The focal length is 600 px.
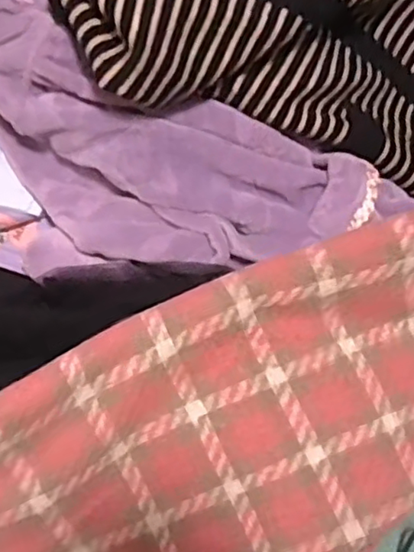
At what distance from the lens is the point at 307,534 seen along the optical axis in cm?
45.6

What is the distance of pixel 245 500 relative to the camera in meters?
0.461

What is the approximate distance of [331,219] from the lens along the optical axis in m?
0.549

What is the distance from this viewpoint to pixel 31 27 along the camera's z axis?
1.675ft

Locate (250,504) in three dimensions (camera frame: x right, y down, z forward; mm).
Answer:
(33, 180, 460)

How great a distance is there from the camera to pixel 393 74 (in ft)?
2.087

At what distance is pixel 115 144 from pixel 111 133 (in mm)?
10

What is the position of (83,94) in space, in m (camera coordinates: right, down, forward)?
(-0.109, -0.157, 0.531)

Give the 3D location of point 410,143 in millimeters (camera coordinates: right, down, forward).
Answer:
(202, -130, 624)

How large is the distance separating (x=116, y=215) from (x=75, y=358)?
157 mm

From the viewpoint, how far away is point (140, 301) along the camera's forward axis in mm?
538

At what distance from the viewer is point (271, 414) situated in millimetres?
468

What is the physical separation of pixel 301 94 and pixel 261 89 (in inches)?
1.43

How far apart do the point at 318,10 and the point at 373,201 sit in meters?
0.170

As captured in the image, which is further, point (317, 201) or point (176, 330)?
point (317, 201)

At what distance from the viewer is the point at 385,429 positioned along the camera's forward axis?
1.575 feet

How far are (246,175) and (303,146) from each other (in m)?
0.069

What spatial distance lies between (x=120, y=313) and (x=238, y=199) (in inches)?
5.89

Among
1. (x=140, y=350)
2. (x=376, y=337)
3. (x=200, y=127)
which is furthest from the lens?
(x=200, y=127)

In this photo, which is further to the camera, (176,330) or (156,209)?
(156,209)

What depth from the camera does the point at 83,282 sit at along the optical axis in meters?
0.521

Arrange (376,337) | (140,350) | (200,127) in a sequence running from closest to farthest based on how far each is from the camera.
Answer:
(140,350)
(376,337)
(200,127)

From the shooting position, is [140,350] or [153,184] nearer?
[140,350]
